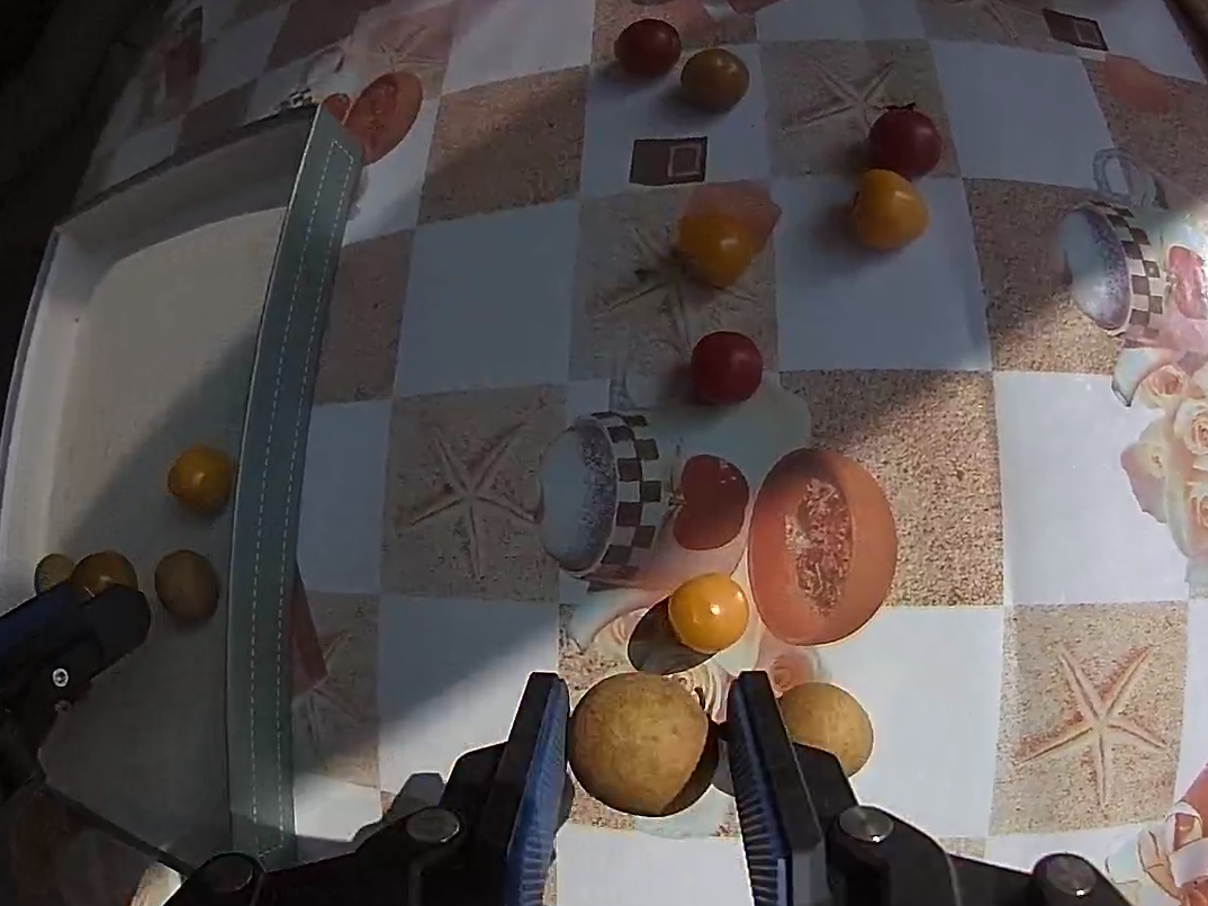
[request] Is a small rightward camera yaw a good way to centre the orange tomato at 889,217? Return JSON.
[reply] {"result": "yes"}
[request] Does moving the orange tomato at 889,217 leftward, as the camera sees it, eat into the gap between it and the tan round fruit at 639,735? Return JSON.
[reply] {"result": "yes"}
[request] In a re-render with exponential distance fog, which would show stronger contrast, the orange tomato at 889,217 or the tan round fruit at 639,735? Return JSON.
[reply] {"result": "the tan round fruit"}
